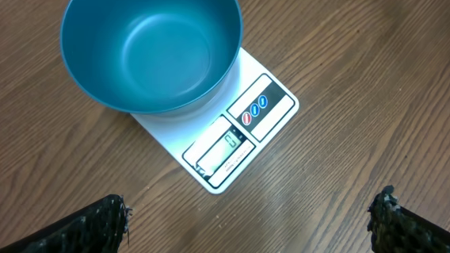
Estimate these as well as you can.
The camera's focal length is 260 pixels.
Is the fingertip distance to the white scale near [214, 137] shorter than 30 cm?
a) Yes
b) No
a) Yes
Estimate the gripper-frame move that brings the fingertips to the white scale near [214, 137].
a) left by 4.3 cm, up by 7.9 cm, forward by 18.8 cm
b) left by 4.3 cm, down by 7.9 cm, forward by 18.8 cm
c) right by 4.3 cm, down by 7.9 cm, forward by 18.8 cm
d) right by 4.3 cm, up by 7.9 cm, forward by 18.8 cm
b) left by 4.3 cm, down by 7.9 cm, forward by 18.8 cm
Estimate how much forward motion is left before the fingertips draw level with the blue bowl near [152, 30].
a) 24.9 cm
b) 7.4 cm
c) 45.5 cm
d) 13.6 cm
a) 24.9 cm
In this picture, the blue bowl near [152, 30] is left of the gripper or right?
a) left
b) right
a) left
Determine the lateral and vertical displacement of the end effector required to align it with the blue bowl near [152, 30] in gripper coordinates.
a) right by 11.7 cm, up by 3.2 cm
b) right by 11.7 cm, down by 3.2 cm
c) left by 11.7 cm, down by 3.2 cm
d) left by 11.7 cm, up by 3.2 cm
d) left by 11.7 cm, up by 3.2 cm
